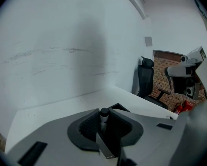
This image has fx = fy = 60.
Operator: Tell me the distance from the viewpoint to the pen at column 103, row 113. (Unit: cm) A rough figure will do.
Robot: 9 cm from the camera.
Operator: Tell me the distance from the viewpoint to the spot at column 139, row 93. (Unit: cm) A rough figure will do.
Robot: That's 77 cm.
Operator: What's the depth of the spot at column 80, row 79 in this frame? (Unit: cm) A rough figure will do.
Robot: Depth: 32 cm.
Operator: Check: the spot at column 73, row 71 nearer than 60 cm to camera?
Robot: Yes
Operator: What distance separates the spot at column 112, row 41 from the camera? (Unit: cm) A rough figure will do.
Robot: About 38 cm from the camera.
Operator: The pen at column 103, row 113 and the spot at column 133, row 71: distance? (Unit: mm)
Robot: It's about 809 mm.
